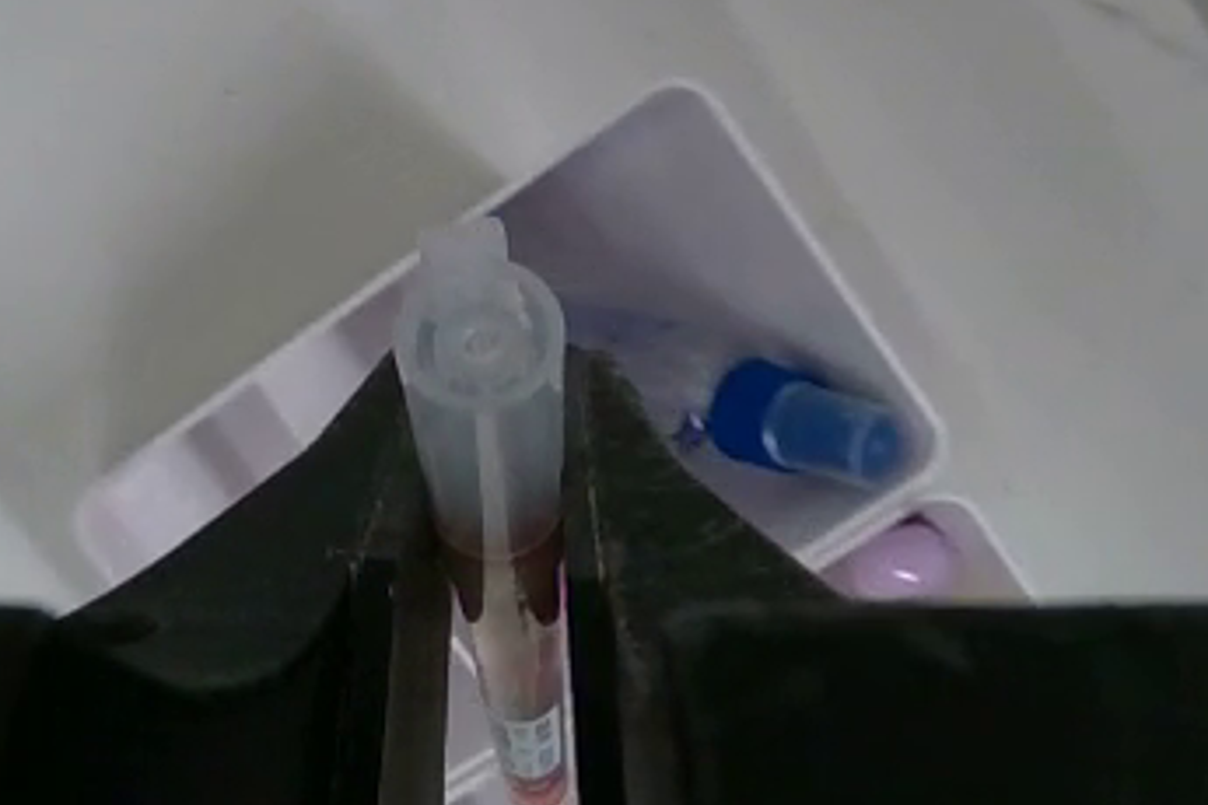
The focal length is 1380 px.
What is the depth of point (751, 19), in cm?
42.0
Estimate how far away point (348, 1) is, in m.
0.385
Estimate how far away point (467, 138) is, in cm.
39.0
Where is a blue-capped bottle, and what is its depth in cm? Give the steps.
Pixel: (800, 421)
Edge pixels: (712, 446), (748, 355)
Size in pixels = sqrt((748 - 712)^2 + (446 - 355)^2) = 98 px
True size ≈ 2.1 cm
Depth = focal length * true size / size in pixels = 1380 * 2.1 / 98 = 29.6 cm
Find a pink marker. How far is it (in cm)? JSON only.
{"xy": [912, 554], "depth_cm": 28.3}
